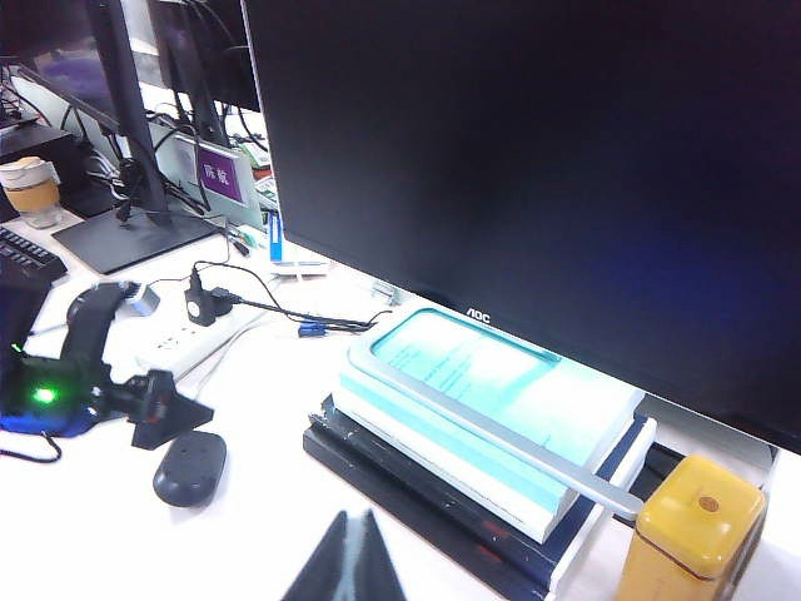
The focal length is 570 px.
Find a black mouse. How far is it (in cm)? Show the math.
Pixel: (190, 470)
Edge pixels: (165, 455), (218, 482)
Apparent size = √((218 − 165)² + (482 − 455)²) = 59 px
Real size ≈ 6.3 cm
Distance from the camera = focal length × real size / apparent size = 570 × 6.3 / 59 = 60.9 cm
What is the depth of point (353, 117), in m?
0.484
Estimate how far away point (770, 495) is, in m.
0.413
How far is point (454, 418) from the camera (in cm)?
52.1
